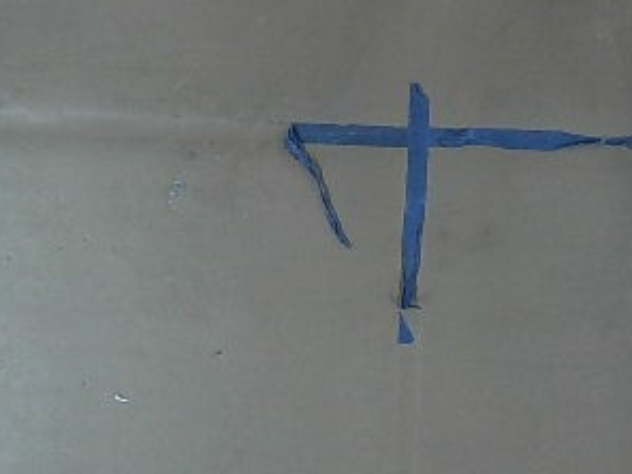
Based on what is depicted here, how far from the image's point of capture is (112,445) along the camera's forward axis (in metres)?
0.495

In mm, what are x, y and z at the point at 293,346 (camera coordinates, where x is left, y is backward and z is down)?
(11, -494, 54)

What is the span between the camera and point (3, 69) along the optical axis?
47.8 cm

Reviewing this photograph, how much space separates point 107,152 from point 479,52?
0.189 metres

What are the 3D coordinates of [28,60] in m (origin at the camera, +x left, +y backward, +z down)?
(0.140, -0.478, -0.086)

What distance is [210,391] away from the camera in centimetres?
49.4

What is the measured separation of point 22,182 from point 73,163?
27 millimetres

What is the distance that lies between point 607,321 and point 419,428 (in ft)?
0.349

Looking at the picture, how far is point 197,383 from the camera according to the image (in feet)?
1.620

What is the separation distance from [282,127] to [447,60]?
8.7cm

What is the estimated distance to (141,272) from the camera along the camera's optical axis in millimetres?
488

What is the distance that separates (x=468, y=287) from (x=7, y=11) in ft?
0.863

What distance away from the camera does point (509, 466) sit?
1.646 feet

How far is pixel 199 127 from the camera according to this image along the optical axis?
0.483m

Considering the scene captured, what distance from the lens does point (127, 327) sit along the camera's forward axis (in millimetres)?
490

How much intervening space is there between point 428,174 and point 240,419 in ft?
0.499

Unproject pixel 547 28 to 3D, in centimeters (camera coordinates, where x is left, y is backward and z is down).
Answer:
(-11.4, -48.4, -10.2)

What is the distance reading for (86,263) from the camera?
0.487 m
